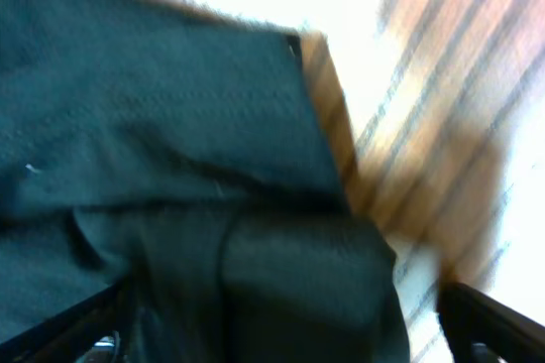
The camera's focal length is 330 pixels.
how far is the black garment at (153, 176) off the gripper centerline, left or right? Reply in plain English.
Seen from the wrist camera, the black garment at (153, 176) is offset from the fingertips by 3.4 cm left.

